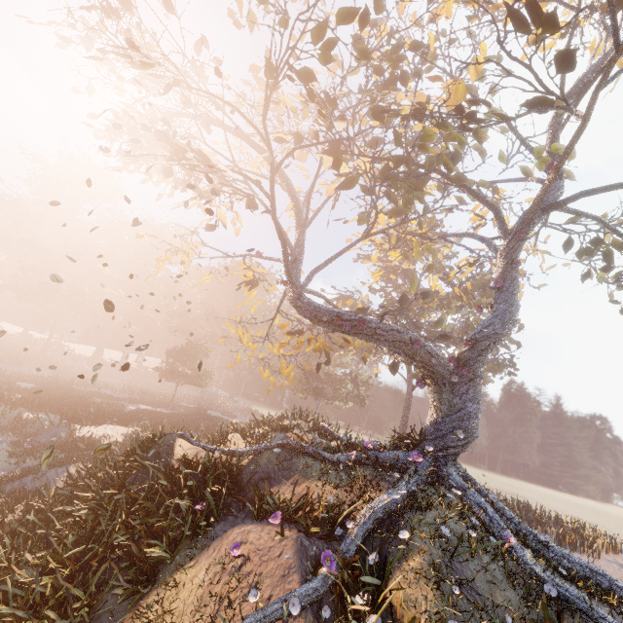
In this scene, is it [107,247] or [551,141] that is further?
[107,247]

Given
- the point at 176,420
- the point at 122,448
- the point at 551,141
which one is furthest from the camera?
the point at 176,420

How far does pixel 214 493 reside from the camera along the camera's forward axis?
31.6 feet

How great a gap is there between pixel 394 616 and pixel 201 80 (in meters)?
19.3

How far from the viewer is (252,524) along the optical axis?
26.7ft

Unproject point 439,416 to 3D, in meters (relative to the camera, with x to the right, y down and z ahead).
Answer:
(4.87, 3.98, 11.86)

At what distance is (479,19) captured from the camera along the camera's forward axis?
1409cm

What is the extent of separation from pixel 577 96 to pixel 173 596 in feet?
76.1

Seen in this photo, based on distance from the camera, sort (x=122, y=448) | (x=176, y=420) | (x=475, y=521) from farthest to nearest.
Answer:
(x=176, y=420), (x=122, y=448), (x=475, y=521)

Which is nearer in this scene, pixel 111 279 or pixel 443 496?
pixel 443 496

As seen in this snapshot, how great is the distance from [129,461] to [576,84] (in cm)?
2361

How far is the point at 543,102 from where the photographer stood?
30.7 ft

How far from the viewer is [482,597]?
22.6ft

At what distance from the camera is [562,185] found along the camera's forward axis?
1320 cm

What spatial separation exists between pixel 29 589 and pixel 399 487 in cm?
958

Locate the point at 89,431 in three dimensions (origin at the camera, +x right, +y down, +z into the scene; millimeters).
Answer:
(-14281, 7719, 20000)

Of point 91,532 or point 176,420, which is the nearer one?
point 91,532

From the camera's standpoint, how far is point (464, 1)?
1362cm

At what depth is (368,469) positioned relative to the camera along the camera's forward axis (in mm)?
10922

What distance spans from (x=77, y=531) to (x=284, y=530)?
560cm

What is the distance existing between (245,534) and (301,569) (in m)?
1.54

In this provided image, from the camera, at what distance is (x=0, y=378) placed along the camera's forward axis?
34.2 meters

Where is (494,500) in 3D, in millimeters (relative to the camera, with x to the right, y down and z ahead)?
(5812, 5997, 9867)
